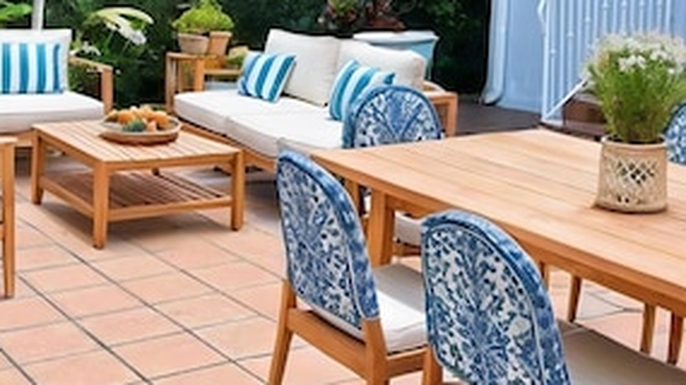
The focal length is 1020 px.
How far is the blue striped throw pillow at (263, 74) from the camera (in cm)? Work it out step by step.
Endpoints: (239, 77), (289, 77)
Actual size ≈ 31.0 cm
Apparent size = 289 − 239 = 50 px
Depth = focal length × actual size / apparent size = 1020 × 31.0 / 50 = 632.4 cm
